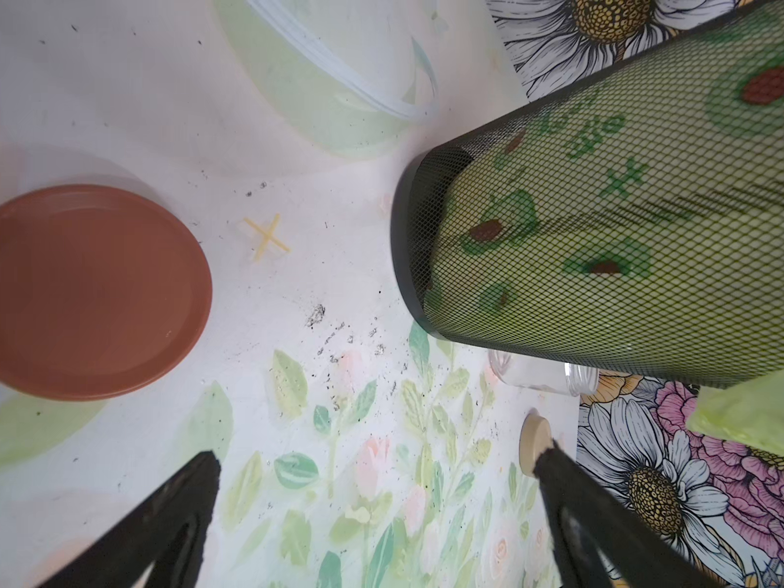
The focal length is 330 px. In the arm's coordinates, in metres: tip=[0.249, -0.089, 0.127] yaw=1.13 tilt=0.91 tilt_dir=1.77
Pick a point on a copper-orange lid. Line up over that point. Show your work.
Copper-orange lid: at (79, 293)
Spot straight below the gripper: (224, 387)
Offset right in the picture ≈ -0.060 m
Offset up in the picture ≈ 0.048 m
Picture right, in the arm's axes = (cos(yaw), sin(yaw)) = (cos(1.13), sin(1.13)) = (0.427, 0.904)
Picture up, in the arm's axes = (-sin(yaw), cos(yaw)) = (-0.904, 0.427)
Move = offset right · picture right + offset up · picture up = -0.060 · (0.427, 0.904) + 0.048 · (-0.904, 0.427) = (-0.069, -0.034) m
New position = tip + move = (0.249, -0.089) + (-0.069, -0.034) = (0.180, -0.123) m
Length of the move = √((-0.069)² + (-0.034)²) = 0.077 m
Lined up to begin with (within 0.02 m)? 0.077 ≥ 0.02, so no
